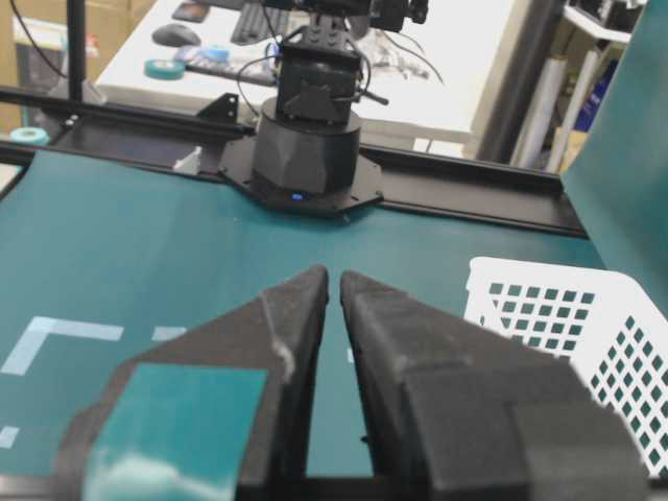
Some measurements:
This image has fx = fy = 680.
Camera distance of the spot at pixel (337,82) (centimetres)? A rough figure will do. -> About 77 centimetres.
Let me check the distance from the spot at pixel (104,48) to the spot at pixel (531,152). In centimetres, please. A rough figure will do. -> About 205 centimetres.
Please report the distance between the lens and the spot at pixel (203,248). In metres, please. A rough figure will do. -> About 0.69 metres.
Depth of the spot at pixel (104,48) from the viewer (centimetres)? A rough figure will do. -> About 252 centimetres.
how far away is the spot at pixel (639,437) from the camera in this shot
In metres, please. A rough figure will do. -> About 0.49 metres.
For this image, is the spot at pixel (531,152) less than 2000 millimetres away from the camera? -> No.
